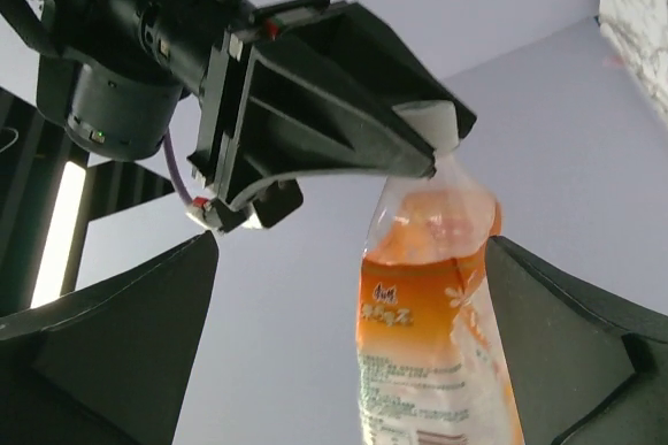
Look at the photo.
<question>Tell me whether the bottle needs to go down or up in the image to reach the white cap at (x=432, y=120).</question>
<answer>up</answer>
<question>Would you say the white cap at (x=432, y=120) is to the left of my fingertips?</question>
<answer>no</answer>
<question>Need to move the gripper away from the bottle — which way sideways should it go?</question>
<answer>left</answer>
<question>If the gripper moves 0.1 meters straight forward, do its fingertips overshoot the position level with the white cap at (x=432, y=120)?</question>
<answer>yes</answer>
